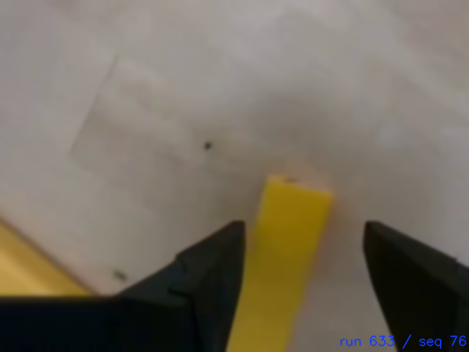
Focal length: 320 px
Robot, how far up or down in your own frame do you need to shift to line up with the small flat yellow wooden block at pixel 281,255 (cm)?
down 1.3 centimeters

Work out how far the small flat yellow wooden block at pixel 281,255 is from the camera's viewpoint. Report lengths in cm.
11.8 centimeters

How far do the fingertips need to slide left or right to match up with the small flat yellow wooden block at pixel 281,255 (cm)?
left 0.9 centimeters

